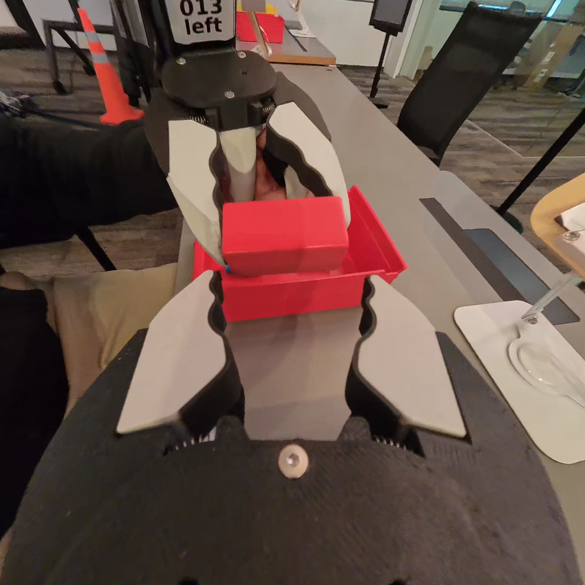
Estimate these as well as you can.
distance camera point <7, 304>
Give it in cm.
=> 25.9 centimeters, roughly.
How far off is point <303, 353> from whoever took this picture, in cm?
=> Around 35.5 centimeters.
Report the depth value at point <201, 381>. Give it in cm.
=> Somewhere near 6.9 centimeters.
